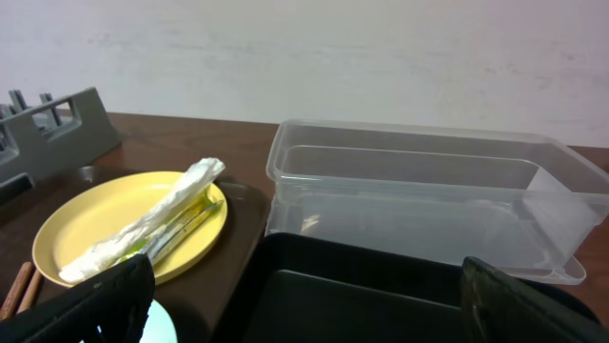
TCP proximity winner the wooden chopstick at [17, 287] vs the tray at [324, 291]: the tray
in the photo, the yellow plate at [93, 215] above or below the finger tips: above
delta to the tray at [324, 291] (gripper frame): right by 0.021 metres, then down by 0.150 metres, then forward by 0.142 metres
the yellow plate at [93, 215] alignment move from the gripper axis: left by 0.244 metres, then down by 0.125 metres
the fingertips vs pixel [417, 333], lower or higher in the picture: higher
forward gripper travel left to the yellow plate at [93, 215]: 0.228 metres
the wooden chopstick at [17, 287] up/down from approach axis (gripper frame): down by 0.135 metres
